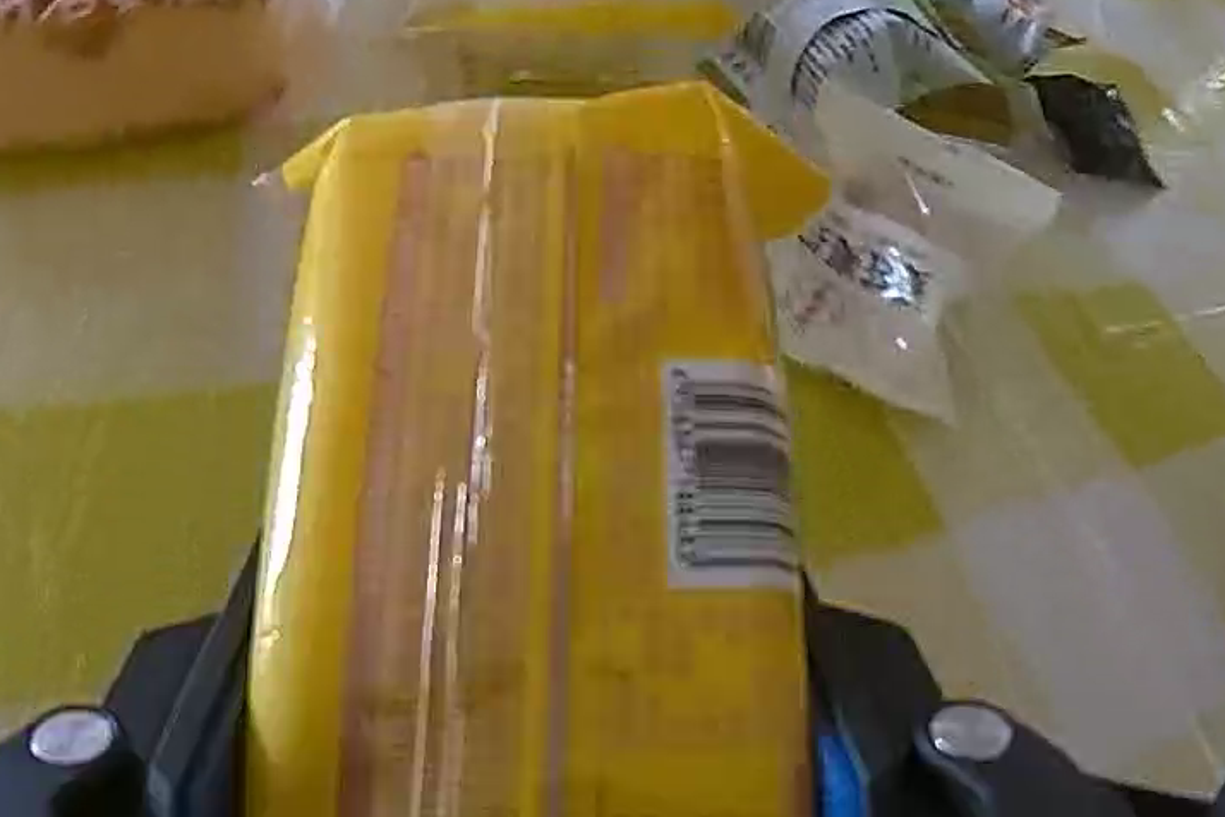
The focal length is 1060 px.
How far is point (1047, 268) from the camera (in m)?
0.254
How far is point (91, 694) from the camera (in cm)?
13.3
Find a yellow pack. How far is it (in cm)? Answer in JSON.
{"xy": [525, 744], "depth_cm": 8.0}
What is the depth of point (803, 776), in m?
0.080
